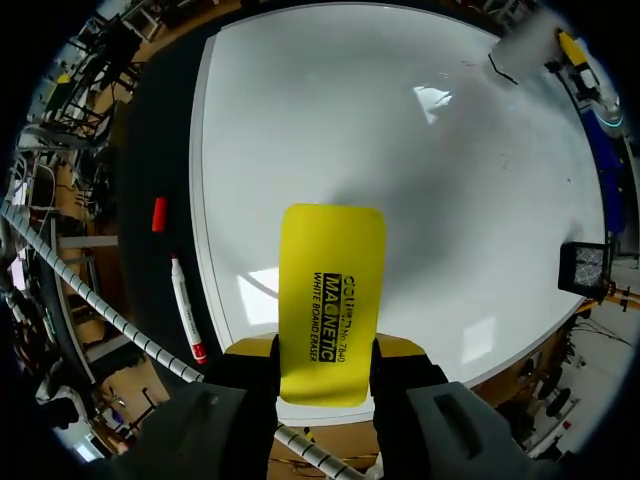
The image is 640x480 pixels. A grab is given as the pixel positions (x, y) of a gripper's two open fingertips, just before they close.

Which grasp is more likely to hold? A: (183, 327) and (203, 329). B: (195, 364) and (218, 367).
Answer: A

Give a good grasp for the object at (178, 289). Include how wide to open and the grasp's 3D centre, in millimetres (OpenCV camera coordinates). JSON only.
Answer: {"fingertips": [[177, 313], [200, 313]], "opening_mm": 37, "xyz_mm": [-150, 75, 187]}

